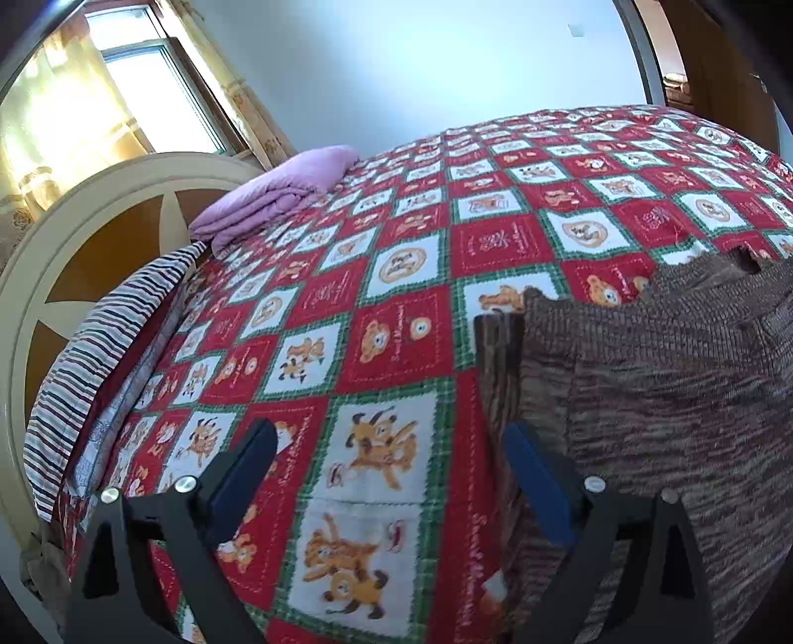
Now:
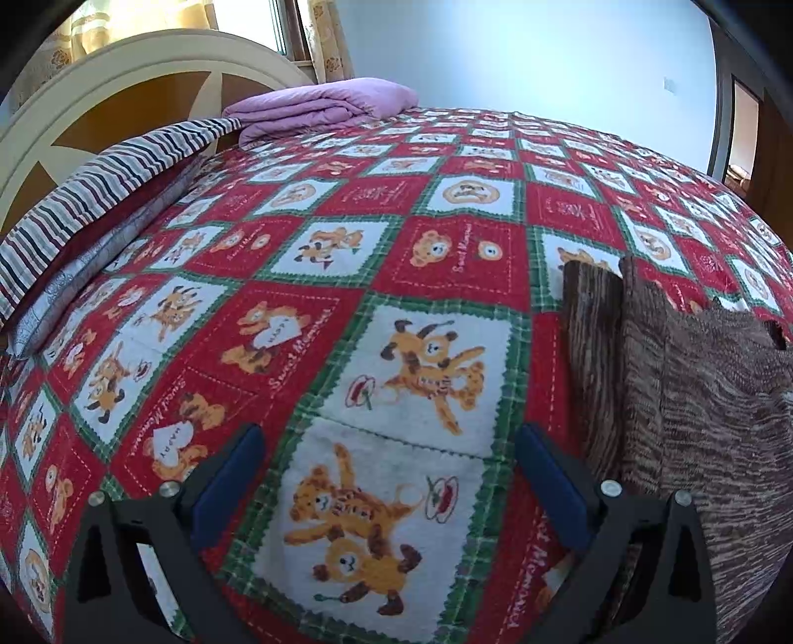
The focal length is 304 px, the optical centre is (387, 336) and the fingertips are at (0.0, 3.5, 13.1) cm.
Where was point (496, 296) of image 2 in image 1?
[425, 372]
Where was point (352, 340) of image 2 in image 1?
[326, 438]
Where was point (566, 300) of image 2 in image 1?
[478, 356]
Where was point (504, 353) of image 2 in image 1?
[432, 419]
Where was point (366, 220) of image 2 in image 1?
[323, 325]
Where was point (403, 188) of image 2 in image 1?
[348, 279]
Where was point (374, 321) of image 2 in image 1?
[339, 420]
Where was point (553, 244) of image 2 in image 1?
[475, 295]
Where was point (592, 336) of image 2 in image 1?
[501, 383]
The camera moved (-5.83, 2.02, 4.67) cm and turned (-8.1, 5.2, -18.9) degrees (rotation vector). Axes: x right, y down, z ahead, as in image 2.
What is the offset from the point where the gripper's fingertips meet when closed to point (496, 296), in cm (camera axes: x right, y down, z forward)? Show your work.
Match in image 1: (425, 372)
Lens distortion: small
With the camera's turn undone = (425, 372) rotated by (8.1, -5.2, 18.9) degrees = (391, 335)
Shift in x = 391 - 496 = -105 px
Pixels from centre = 391 - 387 = 4 px
Depth = (focal length · move right - pixels from centre · move ahead) / shift = (304 · (-5.83) - 4 · 4.67) / (-105) = (-1772.32 - 18.68) / (-105) = -1791 / (-105) = 17.1 cm
Right of the camera ≈ 6.4 cm
Down from the camera ≈ -2.3 cm
Offset = (right, down, depth) - fingertips = (6.4, -2.3, 17.1) - (0.0, 3.5, 13.1) = (6.4, -5.8, 4.0) cm
Between the fingers? no
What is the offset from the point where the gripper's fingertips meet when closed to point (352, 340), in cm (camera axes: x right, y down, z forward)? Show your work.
Match in image 1: (326, 438)
Lens distortion: too large to triangulate
Depth ≈ 15.4 cm
Right of the camera = (x - centre x) · depth / focal length = (352 - 387) · 15.4 / 304 = -1.8 cm
Down from the camera = (y - centre y) · depth / focal length = (340 - 336) · 15.4 / 304 = 0.2 cm
Offset = (right, down, depth) - fingertips = (-1.8, 0.2, 15.4) - (0.0, 3.5, 13.1) = (-1.8, -3.3, 2.3) cm
Between the fingers? no
